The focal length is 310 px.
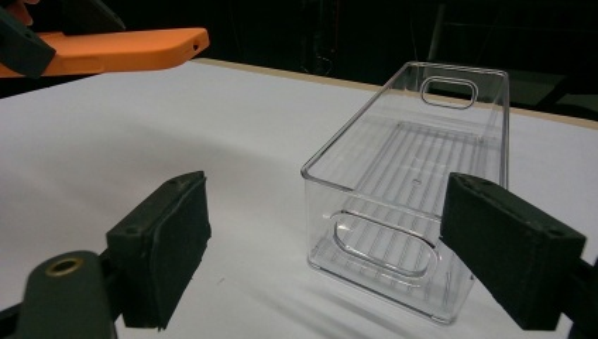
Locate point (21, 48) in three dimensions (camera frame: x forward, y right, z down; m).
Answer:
(0.157, -0.142, -0.062)

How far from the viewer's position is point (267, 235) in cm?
22.9

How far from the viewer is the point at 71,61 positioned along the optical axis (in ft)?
0.549

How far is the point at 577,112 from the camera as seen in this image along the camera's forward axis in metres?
0.793

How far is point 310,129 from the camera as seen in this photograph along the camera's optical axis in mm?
374

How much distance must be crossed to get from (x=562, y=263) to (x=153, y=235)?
84mm

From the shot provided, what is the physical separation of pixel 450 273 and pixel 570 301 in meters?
0.089

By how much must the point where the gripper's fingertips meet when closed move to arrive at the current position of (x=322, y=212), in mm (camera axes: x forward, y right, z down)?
(59, 4, 18)

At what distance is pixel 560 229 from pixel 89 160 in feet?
1.251

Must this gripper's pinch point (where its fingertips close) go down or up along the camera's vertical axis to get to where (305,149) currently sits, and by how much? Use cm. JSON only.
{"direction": "up", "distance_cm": 2.8}

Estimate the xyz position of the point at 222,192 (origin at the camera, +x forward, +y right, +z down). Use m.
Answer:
(0.273, -0.068, 0.021)

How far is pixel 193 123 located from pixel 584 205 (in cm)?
40.8

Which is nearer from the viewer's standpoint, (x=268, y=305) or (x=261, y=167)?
(x=268, y=305)

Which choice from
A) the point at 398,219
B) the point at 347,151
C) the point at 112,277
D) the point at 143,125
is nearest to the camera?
the point at 112,277

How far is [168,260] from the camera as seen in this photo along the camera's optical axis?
0.224 feet

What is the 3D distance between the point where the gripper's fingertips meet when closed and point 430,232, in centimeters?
6.4

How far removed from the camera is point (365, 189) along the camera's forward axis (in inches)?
10.64

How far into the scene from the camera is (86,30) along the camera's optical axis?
231 mm

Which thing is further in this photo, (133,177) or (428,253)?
(133,177)

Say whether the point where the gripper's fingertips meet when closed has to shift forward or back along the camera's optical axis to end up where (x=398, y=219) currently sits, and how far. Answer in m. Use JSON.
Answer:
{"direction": "forward", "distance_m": 0.036}

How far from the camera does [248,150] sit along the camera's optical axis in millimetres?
336

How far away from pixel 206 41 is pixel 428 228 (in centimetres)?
17.8

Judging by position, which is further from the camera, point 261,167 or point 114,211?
point 261,167

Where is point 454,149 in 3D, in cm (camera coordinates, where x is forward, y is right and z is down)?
(32.5, 16.6, -2.1)

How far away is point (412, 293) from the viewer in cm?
17.1

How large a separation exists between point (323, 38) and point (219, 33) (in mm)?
787

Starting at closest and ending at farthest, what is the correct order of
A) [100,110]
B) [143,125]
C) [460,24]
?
[143,125] → [100,110] → [460,24]
